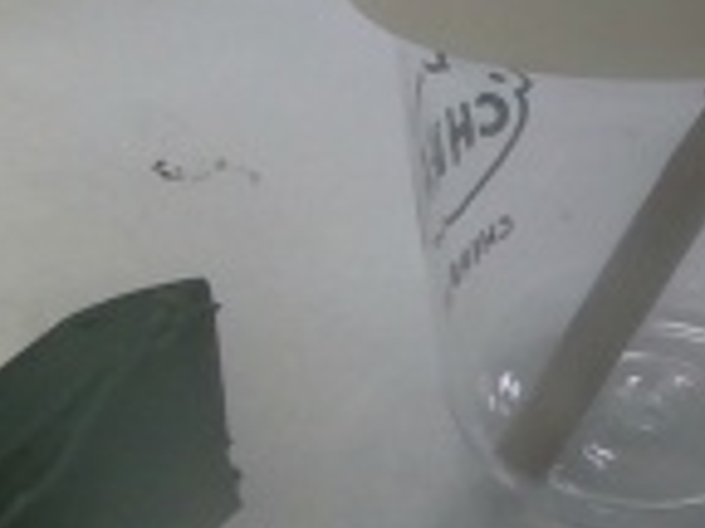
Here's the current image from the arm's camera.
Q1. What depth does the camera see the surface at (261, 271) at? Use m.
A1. 0.24 m

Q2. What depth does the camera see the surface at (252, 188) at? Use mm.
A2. 272 mm

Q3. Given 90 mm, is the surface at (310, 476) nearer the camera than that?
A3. no

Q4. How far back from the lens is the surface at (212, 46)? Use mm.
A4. 348 mm

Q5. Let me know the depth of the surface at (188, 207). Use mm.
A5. 269 mm

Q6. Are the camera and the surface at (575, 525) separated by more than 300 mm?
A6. no

